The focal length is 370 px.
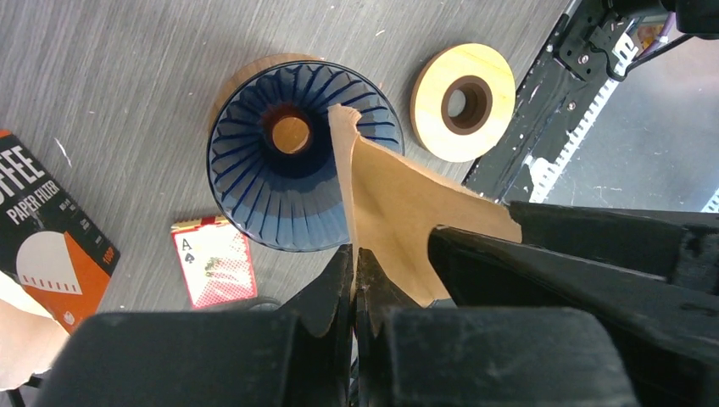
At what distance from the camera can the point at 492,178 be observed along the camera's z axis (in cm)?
45.5

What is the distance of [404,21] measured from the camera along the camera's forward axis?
13.91 inches

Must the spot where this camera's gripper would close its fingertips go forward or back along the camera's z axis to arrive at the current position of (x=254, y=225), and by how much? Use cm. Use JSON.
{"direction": "forward", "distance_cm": 3.5}

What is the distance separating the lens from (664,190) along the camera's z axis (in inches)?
22.28

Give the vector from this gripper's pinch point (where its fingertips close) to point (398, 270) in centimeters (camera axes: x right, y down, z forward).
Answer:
(2.0, 1.1, 1.4)

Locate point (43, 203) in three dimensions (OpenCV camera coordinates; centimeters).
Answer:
(-23.9, -0.2, 27.5)

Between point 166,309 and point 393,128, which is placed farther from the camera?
point 166,309

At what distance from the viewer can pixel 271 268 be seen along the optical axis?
0.406 metres

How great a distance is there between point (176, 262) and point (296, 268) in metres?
0.123

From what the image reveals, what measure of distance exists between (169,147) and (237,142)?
0.599 feet

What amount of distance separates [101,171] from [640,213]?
38.0cm

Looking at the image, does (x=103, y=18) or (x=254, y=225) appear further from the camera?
(x=103, y=18)

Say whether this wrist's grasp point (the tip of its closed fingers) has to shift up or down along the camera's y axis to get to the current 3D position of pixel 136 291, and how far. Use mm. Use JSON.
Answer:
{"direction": "down", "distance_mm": 68}

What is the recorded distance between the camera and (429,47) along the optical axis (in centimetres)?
37.1

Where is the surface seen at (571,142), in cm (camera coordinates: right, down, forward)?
(27.6, -8.2, 47.3)

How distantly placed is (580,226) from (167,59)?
0.323 meters

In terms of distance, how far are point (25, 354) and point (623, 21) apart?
24.96 inches

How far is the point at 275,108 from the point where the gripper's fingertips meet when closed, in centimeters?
11.7

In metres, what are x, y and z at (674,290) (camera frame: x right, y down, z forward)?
(0.069, 0.018, 0.079)

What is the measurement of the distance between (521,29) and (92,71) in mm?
412

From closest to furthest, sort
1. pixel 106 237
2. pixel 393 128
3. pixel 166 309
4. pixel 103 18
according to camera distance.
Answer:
pixel 393 128 < pixel 103 18 < pixel 106 237 < pixel 166 309

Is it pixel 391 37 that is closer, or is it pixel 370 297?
pixel 370 297

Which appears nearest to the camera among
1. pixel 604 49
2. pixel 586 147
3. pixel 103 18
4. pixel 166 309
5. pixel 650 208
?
pixel 103 18

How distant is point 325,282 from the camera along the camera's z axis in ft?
0.322

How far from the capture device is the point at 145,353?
0.031 metres

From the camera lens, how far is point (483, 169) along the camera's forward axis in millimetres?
447

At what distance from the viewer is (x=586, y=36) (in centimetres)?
41.5
